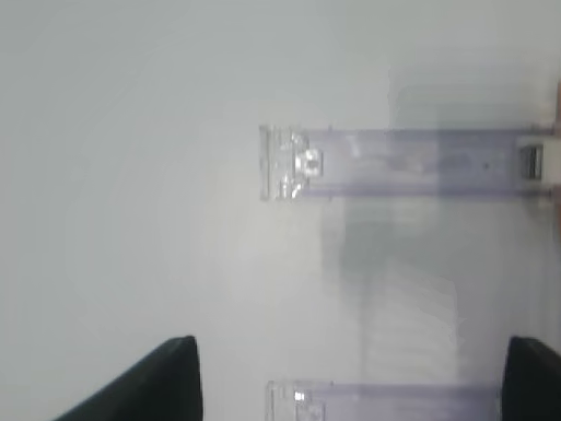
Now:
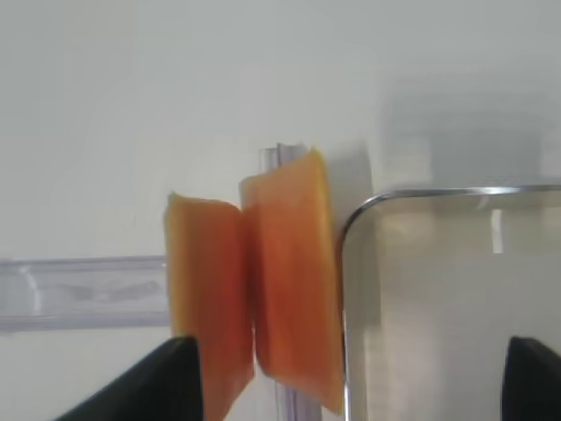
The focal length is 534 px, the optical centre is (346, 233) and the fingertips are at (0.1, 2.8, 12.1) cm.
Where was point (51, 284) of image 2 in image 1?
[370, 154]
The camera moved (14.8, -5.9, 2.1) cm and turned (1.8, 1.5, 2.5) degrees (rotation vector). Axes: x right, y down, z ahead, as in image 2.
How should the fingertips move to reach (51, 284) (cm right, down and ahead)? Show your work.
In image 1: (370, 154)
Lens distortion: small
Without the rotation = (370, 154) rotated by (-1.8, -1.5, -2.5) degrees = (353, 170)
Shift in x = 353 - 51 = 302 px
Pixels from centre = 353 - 346 = 7 px
Depth = (focal length * move right - pixels from centre * move ahead) / shift = (534 * 14.8 - 7 * 2.1) / 302 = (7903.2 - 14.7) / 302 = 7888.5 / 302 = 26.1 cm
Right of the camera: about -14.2 cm
Down from the camera: about 2.5 cm
Offset = (right, down, depth) - fingertips = (-14.2, 2.5, 26.1) - (0.1, 2.8, 12.1) = (-14.3, -0.3, 14.0) cm
Would the fingertips close on that exact spot? no
